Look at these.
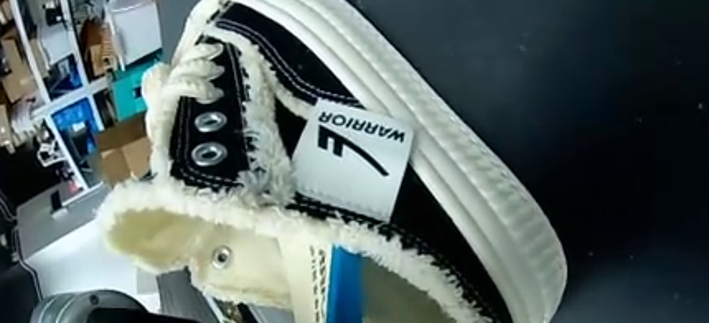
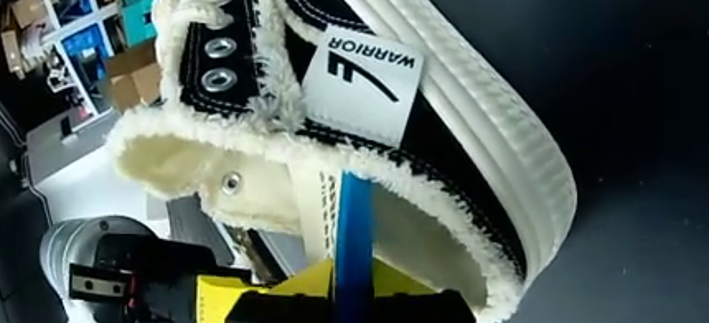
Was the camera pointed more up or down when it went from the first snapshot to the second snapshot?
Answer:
down
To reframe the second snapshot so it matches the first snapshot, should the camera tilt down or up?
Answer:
up
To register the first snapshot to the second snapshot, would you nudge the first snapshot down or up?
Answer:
up
